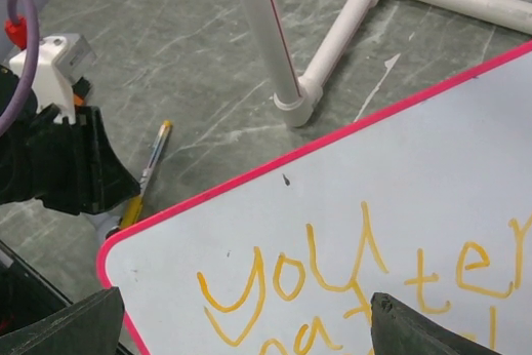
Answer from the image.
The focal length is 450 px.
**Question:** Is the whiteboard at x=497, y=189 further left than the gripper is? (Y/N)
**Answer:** N

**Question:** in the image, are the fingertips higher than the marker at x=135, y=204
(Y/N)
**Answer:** N

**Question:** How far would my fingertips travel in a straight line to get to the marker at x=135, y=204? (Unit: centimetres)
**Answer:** 39.5

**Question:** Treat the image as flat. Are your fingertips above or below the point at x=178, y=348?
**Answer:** above

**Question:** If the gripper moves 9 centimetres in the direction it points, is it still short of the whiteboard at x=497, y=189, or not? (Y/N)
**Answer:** Y

